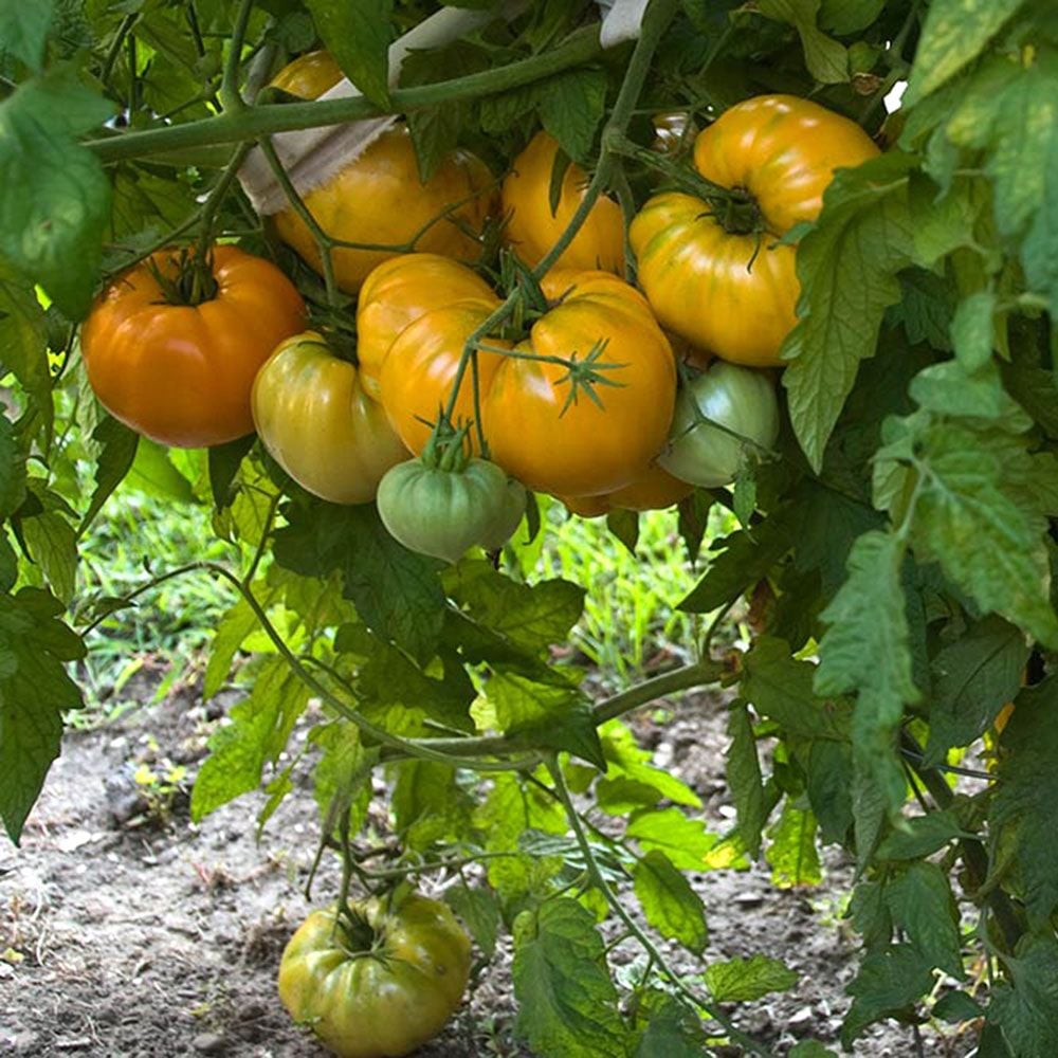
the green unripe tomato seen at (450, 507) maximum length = 0.054 m
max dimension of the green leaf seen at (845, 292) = 0.109 m
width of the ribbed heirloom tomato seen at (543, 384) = 0.111 m
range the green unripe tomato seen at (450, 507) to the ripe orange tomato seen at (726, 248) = 0.148 m
